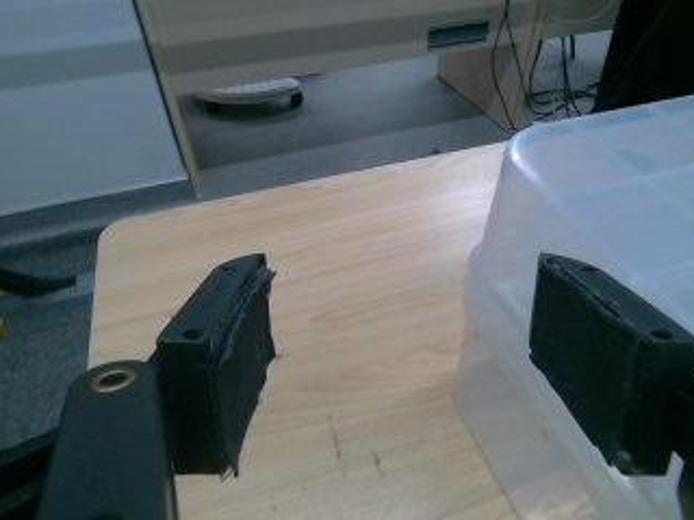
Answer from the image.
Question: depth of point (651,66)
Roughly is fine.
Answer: Around 127 centimeters.

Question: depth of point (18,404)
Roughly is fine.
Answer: Around 98 centimeters.

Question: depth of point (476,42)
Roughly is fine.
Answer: Around 154 centimeters.

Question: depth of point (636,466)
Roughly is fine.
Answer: Around 7 centimeters.

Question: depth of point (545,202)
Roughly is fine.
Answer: Around 17 centimeters.

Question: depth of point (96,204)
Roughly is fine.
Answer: Around 141 centimeters.

